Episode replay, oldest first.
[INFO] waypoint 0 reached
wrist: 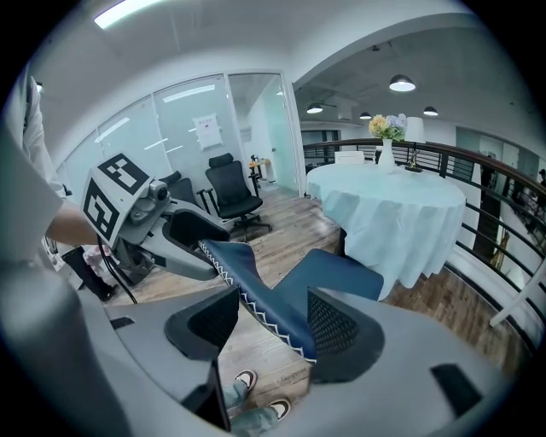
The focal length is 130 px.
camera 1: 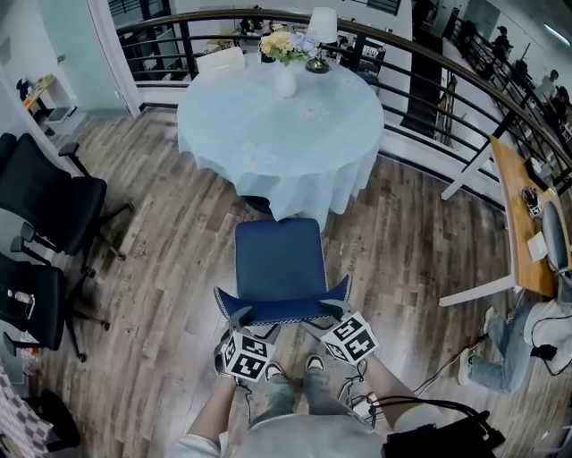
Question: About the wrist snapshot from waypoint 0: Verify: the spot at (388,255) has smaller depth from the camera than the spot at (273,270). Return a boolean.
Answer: True

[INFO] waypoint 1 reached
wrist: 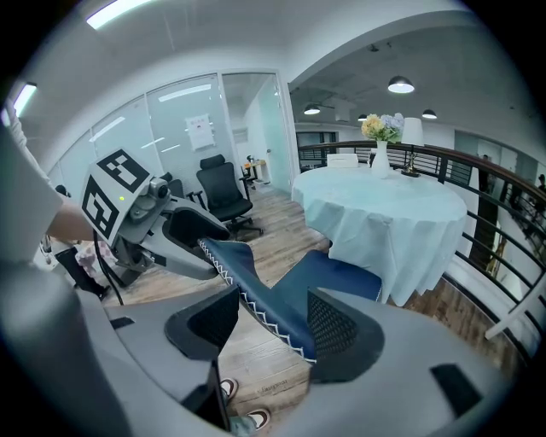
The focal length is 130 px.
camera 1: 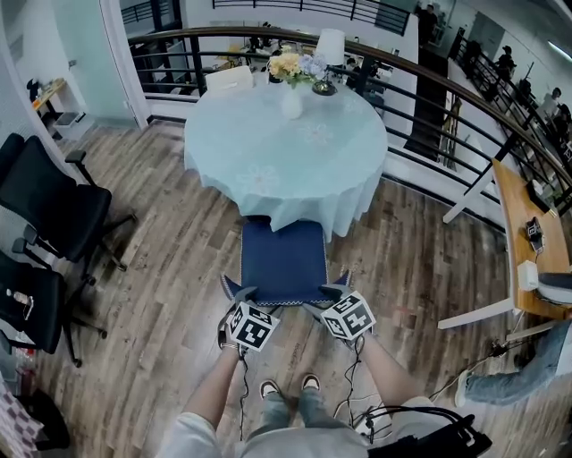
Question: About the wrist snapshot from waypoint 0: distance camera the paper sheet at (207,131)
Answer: 4.9 ft.

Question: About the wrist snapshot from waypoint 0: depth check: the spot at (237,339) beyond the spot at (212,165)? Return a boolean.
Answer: False

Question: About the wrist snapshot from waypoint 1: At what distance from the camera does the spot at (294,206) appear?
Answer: 7.5 ft.

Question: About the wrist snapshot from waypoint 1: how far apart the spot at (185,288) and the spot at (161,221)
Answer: 4.5 ft.

